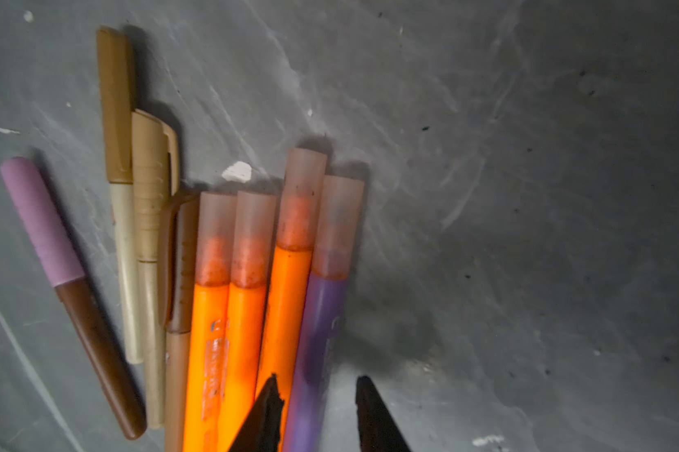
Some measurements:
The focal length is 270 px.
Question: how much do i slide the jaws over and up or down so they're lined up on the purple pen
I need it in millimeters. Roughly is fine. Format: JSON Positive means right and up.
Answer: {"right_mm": 3, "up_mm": 8}

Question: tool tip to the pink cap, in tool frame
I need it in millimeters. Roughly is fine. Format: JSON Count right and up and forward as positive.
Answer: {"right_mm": -125, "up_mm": 35, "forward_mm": 55}

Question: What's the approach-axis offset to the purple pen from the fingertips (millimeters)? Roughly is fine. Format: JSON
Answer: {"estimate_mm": 17}

